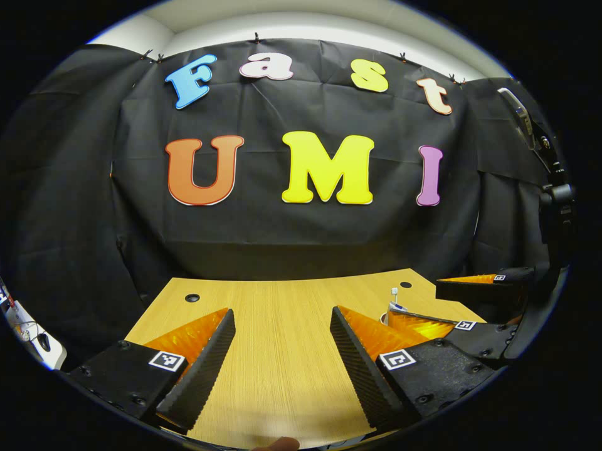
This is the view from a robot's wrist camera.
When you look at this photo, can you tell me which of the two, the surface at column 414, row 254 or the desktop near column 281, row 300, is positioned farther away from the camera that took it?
The surface at column 414, row 254

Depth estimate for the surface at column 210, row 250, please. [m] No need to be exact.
Approximately 0.71 m

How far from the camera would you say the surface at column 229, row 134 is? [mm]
Approximately 613 mm

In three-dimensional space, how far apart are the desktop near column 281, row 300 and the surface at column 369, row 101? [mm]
Approximately 937 mm

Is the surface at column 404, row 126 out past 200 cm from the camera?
No

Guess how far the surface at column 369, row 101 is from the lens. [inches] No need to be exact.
Approximately 25 in

